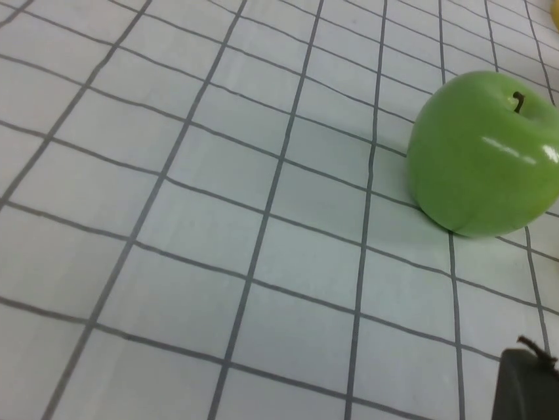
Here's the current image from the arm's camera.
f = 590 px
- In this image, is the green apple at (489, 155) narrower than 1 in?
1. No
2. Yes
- 1. No
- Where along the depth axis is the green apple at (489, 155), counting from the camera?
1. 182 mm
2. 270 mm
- 2. 270 mm
